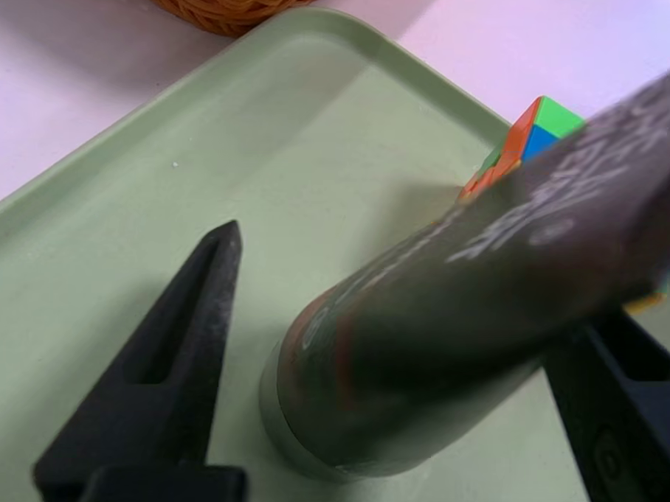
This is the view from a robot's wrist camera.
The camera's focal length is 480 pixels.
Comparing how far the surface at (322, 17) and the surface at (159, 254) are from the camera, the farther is the surface at (322, 17).
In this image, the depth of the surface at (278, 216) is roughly 6.9 inches.
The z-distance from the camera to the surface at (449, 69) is 10.2 inches.
